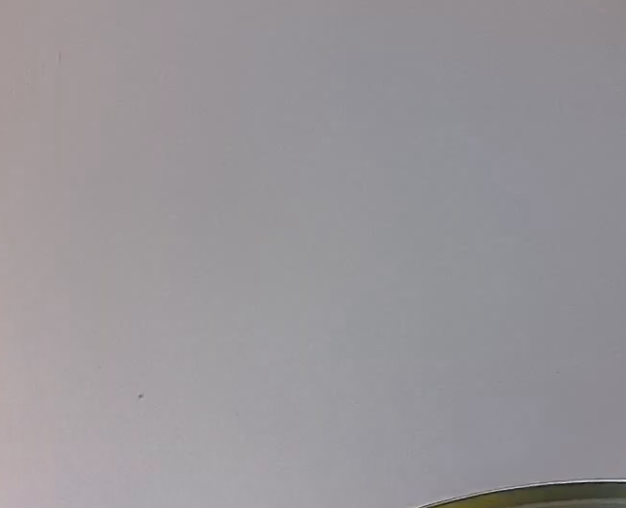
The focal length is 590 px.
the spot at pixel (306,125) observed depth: 39.7 cm.
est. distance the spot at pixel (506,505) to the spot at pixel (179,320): 24.3 cm.
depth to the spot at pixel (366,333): 39.0 cm.
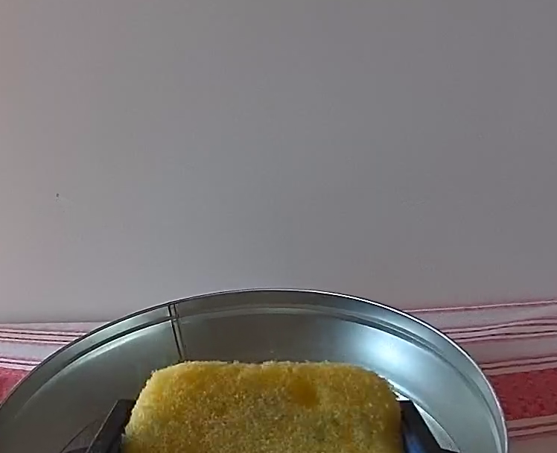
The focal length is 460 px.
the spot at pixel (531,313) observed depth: 37.9 cm.
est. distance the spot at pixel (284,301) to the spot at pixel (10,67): 35.5 cm.
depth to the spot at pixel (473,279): 40.2 cm.
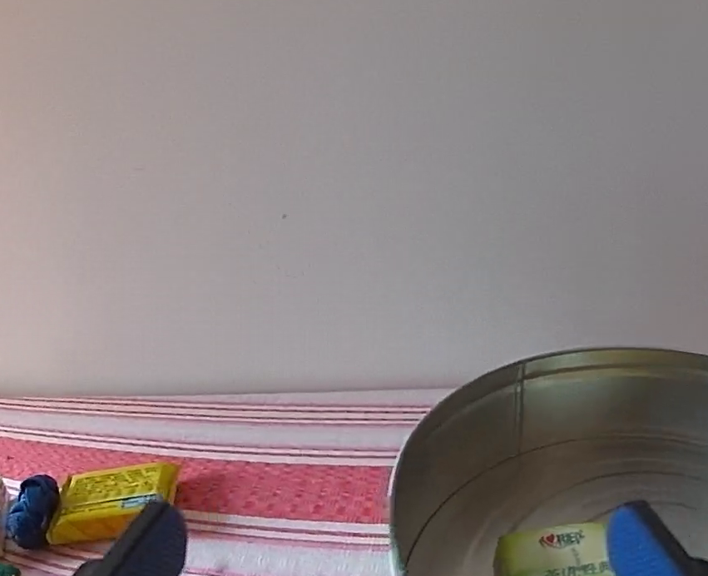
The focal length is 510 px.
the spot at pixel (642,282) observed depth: 34.9 cm.
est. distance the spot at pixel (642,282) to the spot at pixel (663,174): 8.7 cm.
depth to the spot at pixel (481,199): 34.9 cm.
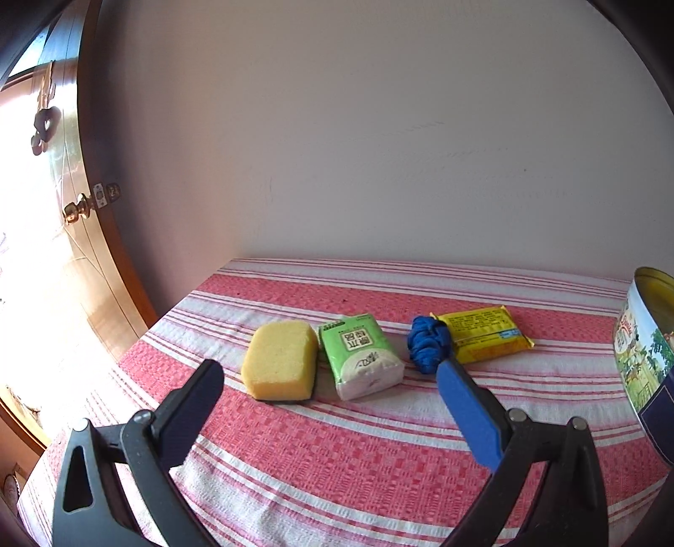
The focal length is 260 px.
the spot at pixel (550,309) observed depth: 21.1 cm.
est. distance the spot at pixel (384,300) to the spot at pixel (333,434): 16.2 cm.
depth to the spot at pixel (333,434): 15.4 cm.
